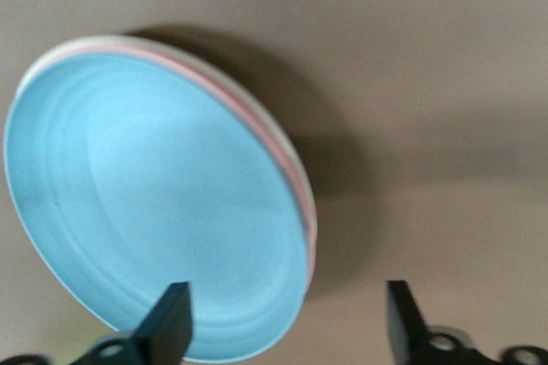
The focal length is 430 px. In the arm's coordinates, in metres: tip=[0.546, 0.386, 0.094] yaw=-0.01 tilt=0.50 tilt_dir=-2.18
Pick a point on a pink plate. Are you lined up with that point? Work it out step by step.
Pink plate: pixel (296, 177)
Going straight down, the gripper lands at: (344, 167)
Error right in the image ≈ -0.015 m
Error up in the image ≈ 0.016 m (measured in the arm's xy plane; from this camera angle, the point appears below the landing spot)
Image right, in the arm's axes = (cos(yaw), sin(yaw)) = (cos(-0.01), sin(-0.01)) = (1.000, -0.010)
Image up, in the arm's axes = (-sin(yaw), cos(yaw)) = (0.010, 1.000)
Move = error right * image right + error up * image up = -0.015 * (1.000, -0.010) + 0.016 * (0.010, 1.000) = (-0.015, 0.016) m
New position = tip + move = (0.546, 0.386) + (-0.015, 0.016) = (0.531, 0.402) m
Length of the move = sqrt((-0.015)^2 + 0.016^2) = 0.022 m
Lined up (within 0.02 m)? 0.022 >= 0.02, so no
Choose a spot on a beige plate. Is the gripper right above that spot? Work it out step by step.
Beige plate: pixel (69, 52)
Going straight down, the gripper lands at: (344, 167)
Error right in the image ≈ -0.128 m
Error up in the image ≈ 0.071 m
Image right, in the arm's axes = (cos(yaw), sin(yaw)) = (cos(-0.01), sin(-0.01)) = (1.000, -0.010)
Image up, in the arm's axes = (-sin(yaw), cos(yaw)) = (0.010, 1.000)
Move = error right * image right + error up * image up = -0.128 * (1.000, -0.010) + 0.071 * (0.010, 1.000) = (-0.127, 0.072) m
New position = tip + move = (0.546, 0.386) + (-0.127, 0.072) = (0.419, 0.458) m
Length of the move = sqrt((-0.127)^2 + 0.072^2) = 0.146 m
Lined up (within 0.02 m)? 0.146 >= 0.02, so no
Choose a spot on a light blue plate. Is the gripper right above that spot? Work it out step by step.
Light blue plate: pixel (152, 215)
Going straight down, the gripper lands at: (344, 167)
Error right in the image ≈ -0.116 m
Error up in the image ≈ -0.038 m
Image right, in the arm's axes = (cos(yaw), sin(yaw)) = (cos(-0.01), sin(-0.01)) = (1.000, -0.010)
Image up, in the arm's axes = (-sin(yaw), cos(yaw)) = (0.010, 1.000)
Move = error right * image right + error up * image up = -0.116 * (1.000, -0.010) + (-0.038) * (0.010, 1.000) = (-0.116, -0.037) m
New position = tip + move = (0.546, 0.386) + (-0.116, -0.037) = (0.430, 0.349) m
Length of the move = sqrt((-0.116)^2 + (-0.037)^2) = 0.122 m
Lined up (within 0.02 m)? 0.122 >= 0.02, so no
